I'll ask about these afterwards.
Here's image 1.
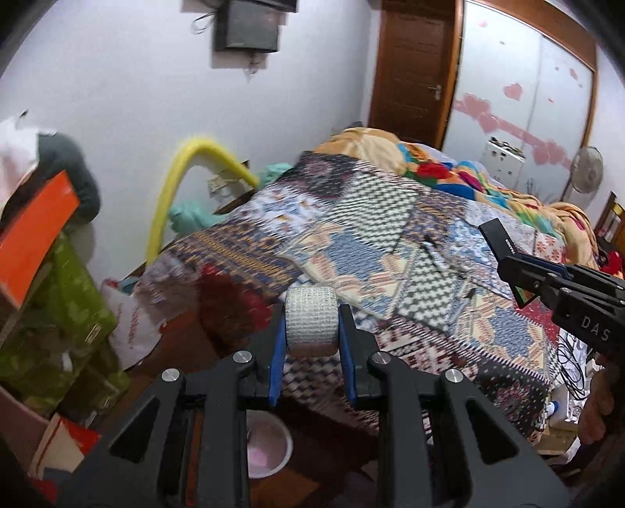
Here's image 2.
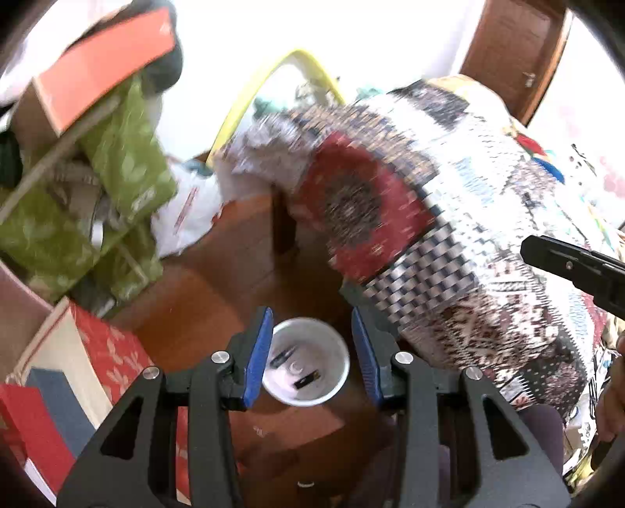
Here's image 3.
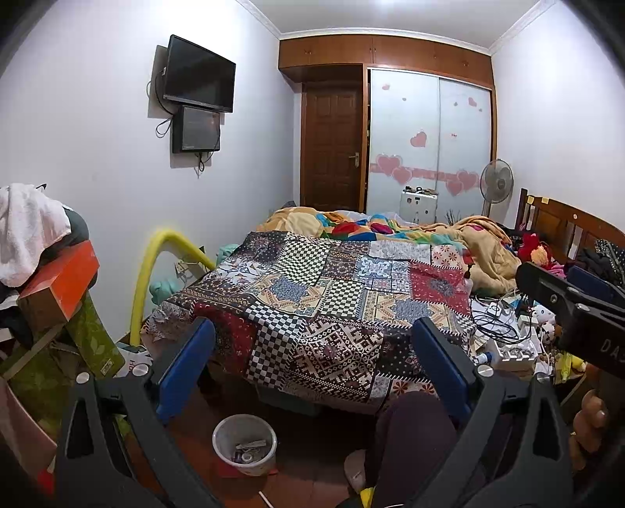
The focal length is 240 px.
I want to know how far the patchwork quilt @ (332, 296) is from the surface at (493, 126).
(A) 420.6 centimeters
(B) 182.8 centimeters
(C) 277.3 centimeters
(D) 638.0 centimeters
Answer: (C) 277.3 centimeters
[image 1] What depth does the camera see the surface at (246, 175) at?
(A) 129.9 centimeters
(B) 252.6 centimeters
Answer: (A) 129.9 centimeters
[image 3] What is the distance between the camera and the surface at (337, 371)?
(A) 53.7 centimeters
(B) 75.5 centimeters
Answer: (A) 53.7 centimeters
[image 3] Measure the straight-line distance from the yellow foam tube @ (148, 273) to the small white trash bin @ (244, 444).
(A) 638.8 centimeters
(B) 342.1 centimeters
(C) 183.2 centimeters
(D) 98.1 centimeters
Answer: (D) 98.1 centimeters
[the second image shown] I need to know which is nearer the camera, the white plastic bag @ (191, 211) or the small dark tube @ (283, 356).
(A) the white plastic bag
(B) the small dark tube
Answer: (B) the small dark tube
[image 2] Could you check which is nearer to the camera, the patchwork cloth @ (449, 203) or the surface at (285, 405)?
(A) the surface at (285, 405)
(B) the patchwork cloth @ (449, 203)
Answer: (B) the patchwork cloth @ (449, 203)
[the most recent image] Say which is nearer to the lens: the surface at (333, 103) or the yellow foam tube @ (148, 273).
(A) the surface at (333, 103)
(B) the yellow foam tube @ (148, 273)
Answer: (B) the yellow foam tube @ (148, 273)
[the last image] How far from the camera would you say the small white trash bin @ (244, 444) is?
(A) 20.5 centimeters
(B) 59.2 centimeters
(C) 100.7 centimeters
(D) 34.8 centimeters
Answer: (B) 59.2 centimeters
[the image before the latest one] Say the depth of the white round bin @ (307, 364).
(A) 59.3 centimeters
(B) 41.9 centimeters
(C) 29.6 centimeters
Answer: (A) 59.3 centimeters
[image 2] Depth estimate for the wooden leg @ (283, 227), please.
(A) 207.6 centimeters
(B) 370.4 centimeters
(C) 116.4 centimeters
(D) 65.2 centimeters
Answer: (D) 65.2 centimeters
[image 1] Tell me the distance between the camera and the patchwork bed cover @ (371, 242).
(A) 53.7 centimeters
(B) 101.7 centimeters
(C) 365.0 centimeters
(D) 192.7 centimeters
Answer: (A) 53.7 centimeters
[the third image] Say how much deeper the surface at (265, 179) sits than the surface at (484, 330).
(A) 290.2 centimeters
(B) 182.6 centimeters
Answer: (B) 182.6 centimeters
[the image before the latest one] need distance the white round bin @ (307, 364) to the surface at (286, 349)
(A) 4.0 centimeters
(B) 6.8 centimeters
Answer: (B) 6.8 centimeters
